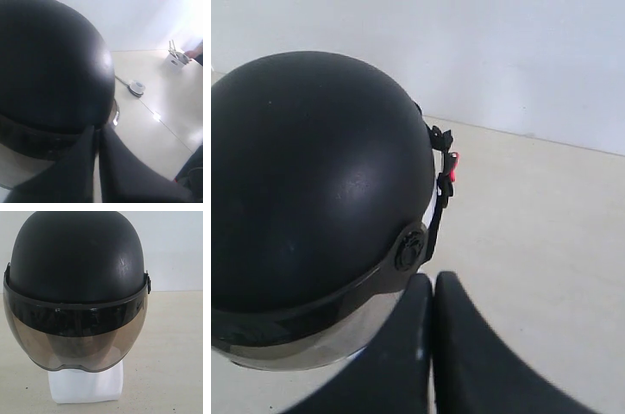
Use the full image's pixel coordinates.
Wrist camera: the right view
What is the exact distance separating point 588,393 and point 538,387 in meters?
0.510

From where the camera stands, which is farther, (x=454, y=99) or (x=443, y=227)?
(x=454, y=99)

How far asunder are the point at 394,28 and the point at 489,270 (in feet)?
1.400

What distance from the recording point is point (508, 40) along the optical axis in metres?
0.629

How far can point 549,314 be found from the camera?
0.567m

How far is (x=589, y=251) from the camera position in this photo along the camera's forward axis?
612mm

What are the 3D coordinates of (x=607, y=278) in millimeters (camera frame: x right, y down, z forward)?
(260, 98, 583)

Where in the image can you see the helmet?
(291, 173)

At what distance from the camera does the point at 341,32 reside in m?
0.771

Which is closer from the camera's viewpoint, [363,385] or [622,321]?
[363,385]

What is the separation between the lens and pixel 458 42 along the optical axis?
0.671 meters

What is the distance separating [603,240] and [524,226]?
114mm

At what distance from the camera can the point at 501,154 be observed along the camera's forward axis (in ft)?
2.489

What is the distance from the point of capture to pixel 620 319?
0.547m

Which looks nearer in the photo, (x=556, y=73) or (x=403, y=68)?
(x=556, y=73)

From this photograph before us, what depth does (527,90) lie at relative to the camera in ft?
2.258

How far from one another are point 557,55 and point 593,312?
36.5cm

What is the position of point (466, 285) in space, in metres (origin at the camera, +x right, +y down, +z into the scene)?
(0.070, 0.113, 0.616)
